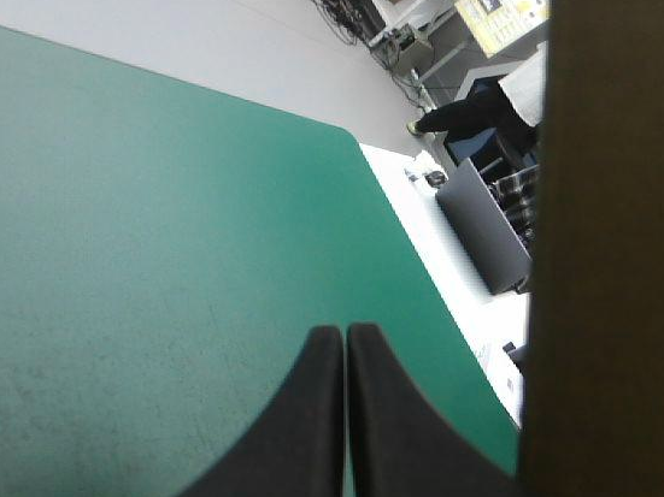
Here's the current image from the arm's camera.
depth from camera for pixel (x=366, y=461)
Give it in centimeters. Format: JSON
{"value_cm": 8.1}
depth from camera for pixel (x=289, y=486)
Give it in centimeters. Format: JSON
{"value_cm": 6.8}
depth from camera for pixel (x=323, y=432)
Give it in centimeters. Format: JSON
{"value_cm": 8.1}
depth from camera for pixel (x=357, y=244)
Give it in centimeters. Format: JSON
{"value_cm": 81.8}
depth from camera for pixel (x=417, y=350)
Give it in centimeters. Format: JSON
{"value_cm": 79.5}
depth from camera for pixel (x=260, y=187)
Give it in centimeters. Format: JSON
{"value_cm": 70.6}
